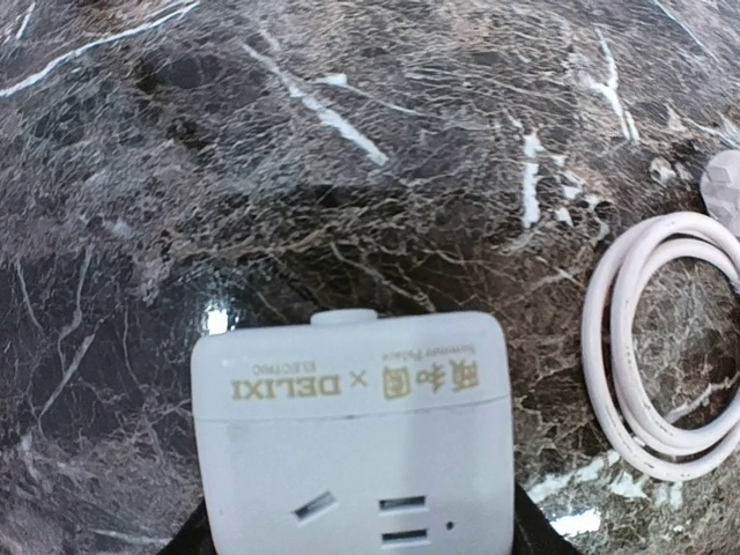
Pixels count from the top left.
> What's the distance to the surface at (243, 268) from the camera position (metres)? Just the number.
0.125
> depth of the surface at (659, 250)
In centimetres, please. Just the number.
12.0
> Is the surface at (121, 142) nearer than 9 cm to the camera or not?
Nope.
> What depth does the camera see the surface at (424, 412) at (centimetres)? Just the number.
6.0
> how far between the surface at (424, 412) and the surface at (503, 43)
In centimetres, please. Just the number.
15.9
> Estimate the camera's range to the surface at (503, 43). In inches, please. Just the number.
5.7
